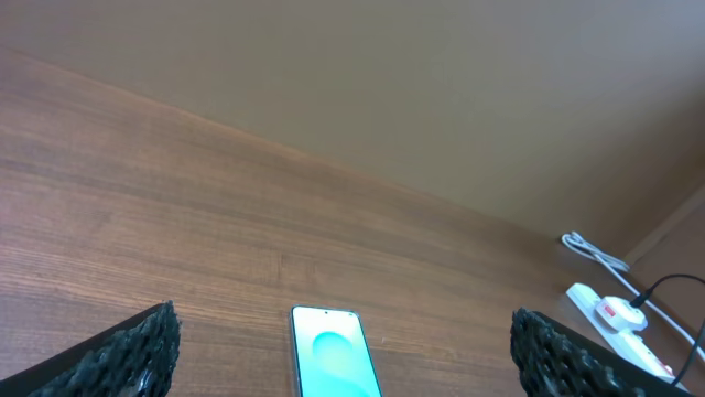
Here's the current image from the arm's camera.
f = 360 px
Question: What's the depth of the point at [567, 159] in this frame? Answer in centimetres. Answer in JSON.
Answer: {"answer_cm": 74.0}

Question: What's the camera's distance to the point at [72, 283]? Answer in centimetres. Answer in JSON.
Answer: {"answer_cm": 25.7}

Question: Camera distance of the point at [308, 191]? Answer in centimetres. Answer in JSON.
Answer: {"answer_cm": 52.4}

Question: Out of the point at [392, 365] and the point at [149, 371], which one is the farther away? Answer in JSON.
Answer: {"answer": "point at [392, 365]"}

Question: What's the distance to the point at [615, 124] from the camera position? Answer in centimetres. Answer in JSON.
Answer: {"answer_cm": 71.2}

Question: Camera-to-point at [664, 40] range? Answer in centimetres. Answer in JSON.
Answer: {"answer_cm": 62.7}

